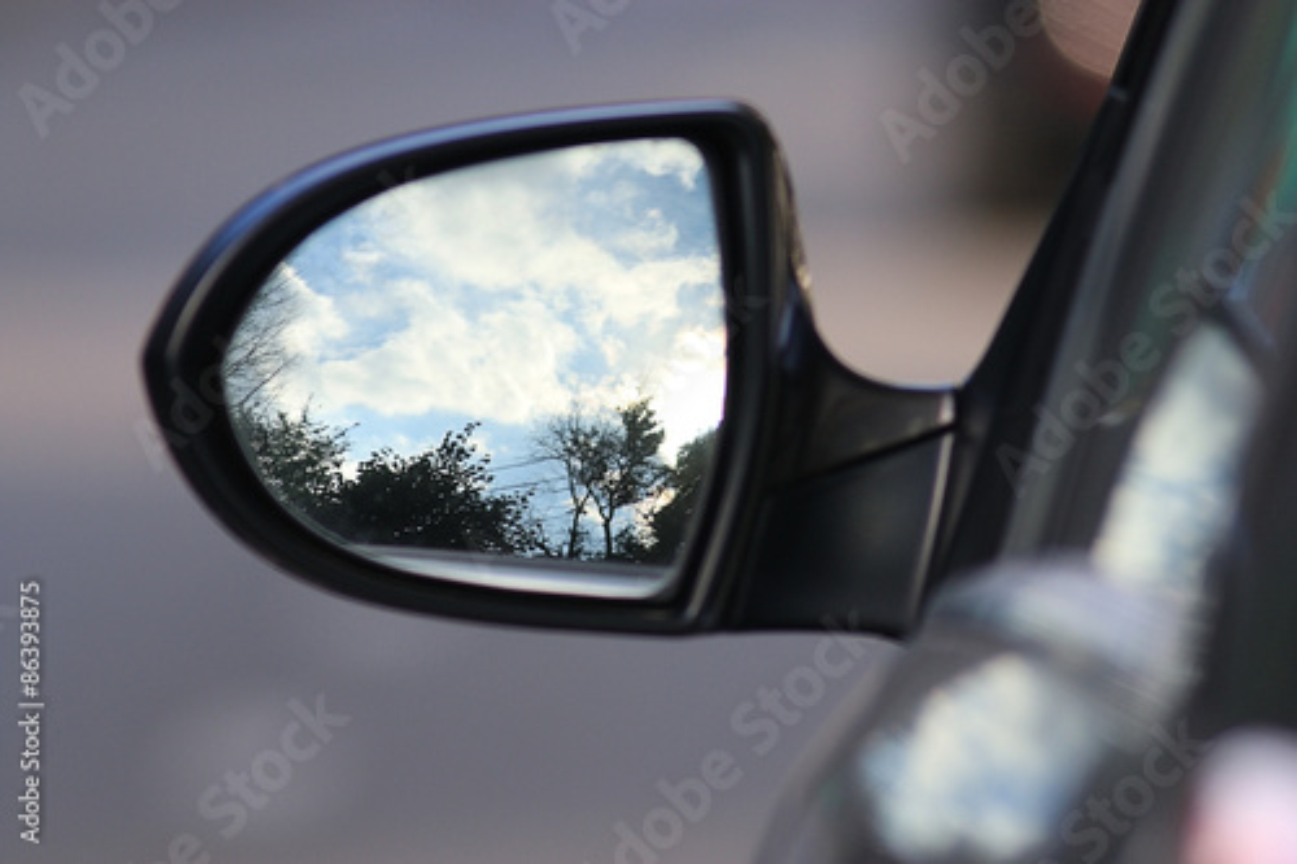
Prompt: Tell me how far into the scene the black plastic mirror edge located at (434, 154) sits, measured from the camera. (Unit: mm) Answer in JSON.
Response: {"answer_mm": 802}

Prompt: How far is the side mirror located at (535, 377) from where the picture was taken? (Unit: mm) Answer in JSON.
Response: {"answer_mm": 849}

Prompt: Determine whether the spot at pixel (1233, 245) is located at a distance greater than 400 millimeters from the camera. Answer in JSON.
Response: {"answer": true}

